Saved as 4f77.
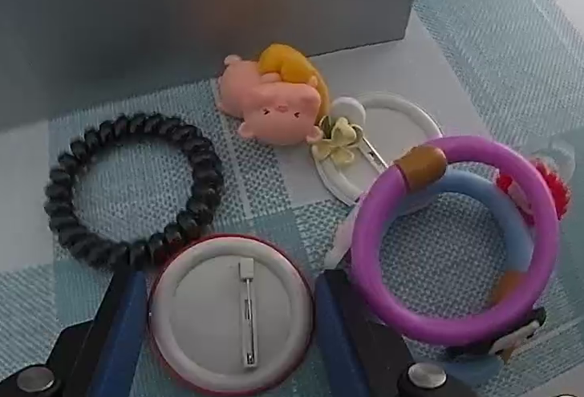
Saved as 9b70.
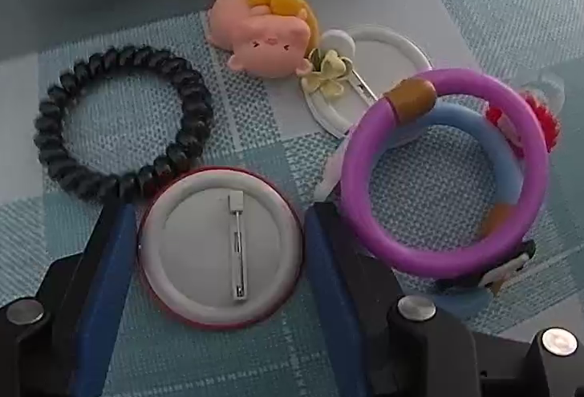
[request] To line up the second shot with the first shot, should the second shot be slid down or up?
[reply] Down.
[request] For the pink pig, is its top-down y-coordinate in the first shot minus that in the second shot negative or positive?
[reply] Positive.
